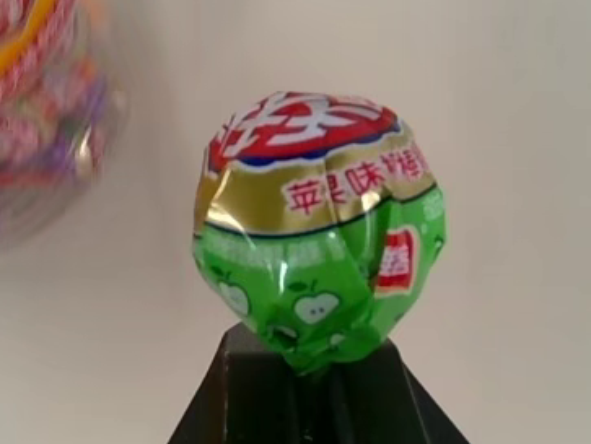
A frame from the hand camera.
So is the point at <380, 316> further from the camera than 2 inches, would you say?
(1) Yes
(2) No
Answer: (1) Yes
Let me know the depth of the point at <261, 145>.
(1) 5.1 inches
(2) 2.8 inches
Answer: (2) 2.8 inches
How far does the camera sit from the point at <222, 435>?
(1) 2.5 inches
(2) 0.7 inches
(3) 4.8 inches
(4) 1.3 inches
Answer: (1) 2.5 inches
